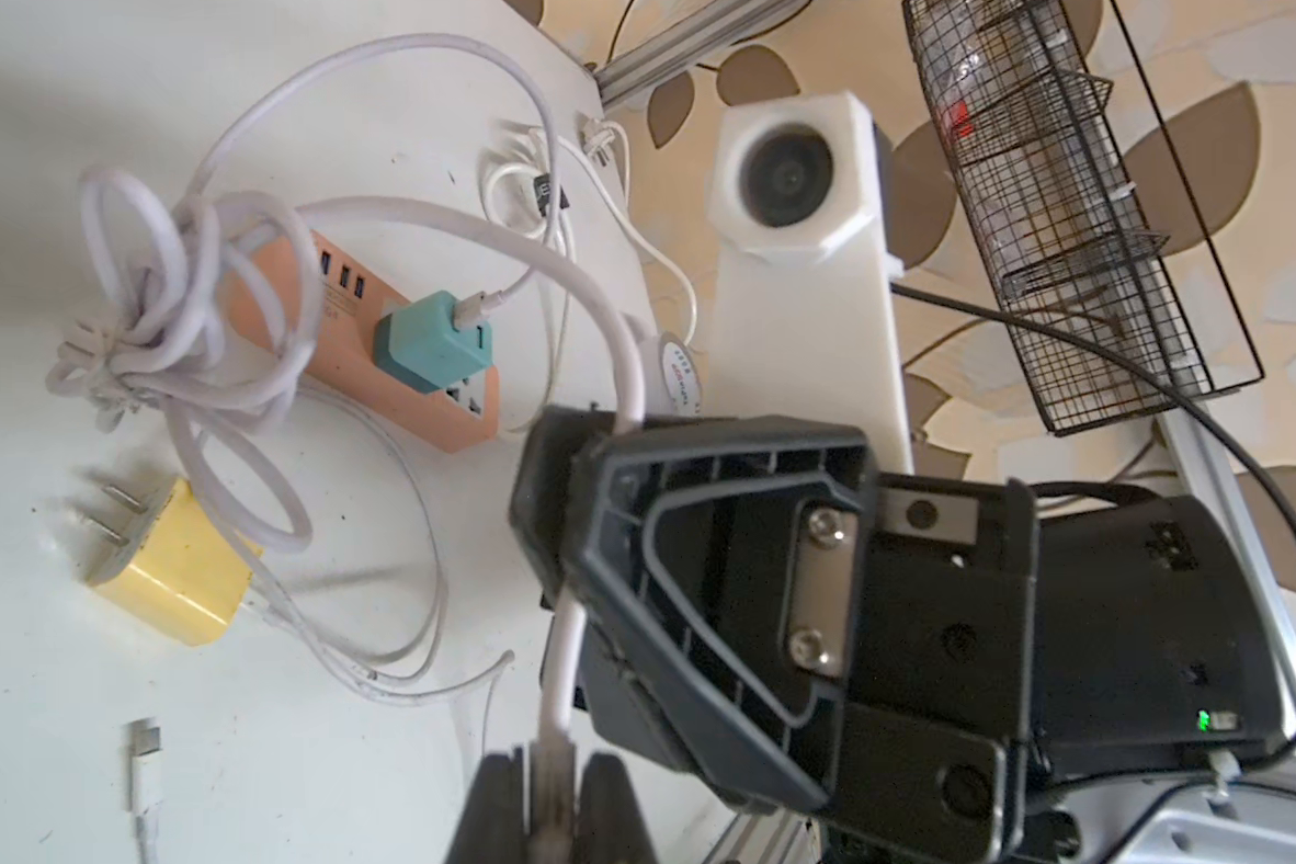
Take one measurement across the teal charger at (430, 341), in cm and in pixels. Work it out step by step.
Actual size ≈ 4.1 cm
Edges: (413, 303), (450, 384)
Size in the image = √((450 - 413)² + (384 - 303)²) = 89 px
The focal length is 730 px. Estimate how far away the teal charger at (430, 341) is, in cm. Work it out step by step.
Distance from the camera = focal length · actual size / size in the image = 730 · 4.1 / 89 = 33.6 cm
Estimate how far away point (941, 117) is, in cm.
61.9
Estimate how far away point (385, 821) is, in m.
0.323
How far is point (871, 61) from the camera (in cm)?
75.8
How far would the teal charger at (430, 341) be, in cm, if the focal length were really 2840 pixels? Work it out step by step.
Distance from the camera = focal length · actual size / size in the image = 2840 · 4.1 / 89 = 130.8 cm
